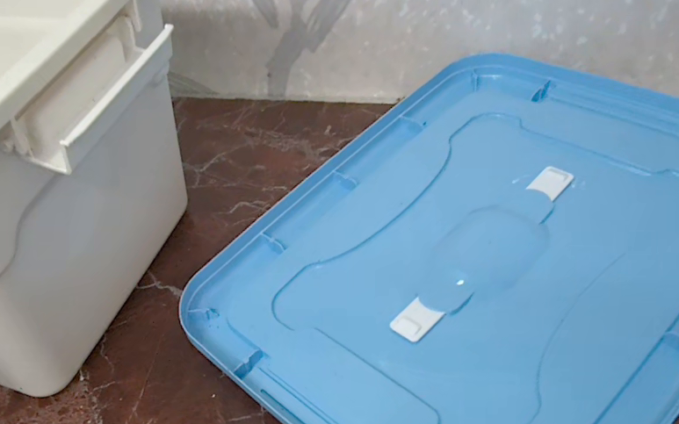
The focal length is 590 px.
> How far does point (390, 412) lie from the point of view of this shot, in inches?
12.2 in
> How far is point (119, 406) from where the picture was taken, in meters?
0.322 m
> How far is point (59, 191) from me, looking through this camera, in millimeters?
289 mm
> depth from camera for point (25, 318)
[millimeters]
281 mm
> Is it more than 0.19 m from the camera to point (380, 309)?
yes
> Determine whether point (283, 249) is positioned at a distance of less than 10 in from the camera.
no
